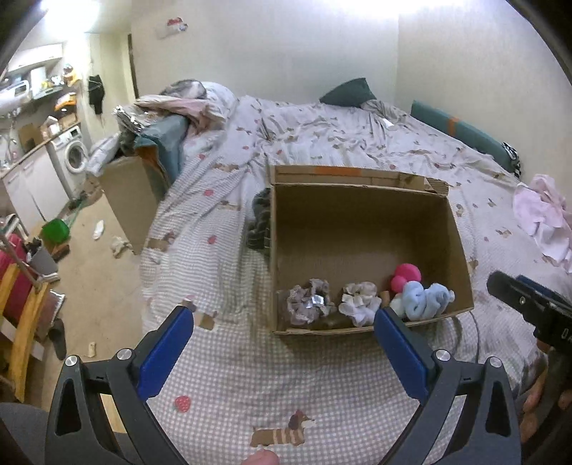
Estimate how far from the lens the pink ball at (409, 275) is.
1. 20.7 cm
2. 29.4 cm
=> 2.
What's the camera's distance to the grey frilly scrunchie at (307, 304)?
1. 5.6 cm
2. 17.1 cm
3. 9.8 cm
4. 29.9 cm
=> 4.
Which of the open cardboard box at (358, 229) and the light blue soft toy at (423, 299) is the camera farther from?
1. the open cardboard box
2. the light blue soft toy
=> 1.
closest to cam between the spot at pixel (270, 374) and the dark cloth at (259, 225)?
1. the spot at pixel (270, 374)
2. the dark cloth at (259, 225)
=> 1.
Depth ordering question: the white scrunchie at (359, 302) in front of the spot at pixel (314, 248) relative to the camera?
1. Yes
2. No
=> 1.
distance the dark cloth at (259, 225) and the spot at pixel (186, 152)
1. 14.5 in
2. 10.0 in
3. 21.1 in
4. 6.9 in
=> 1.
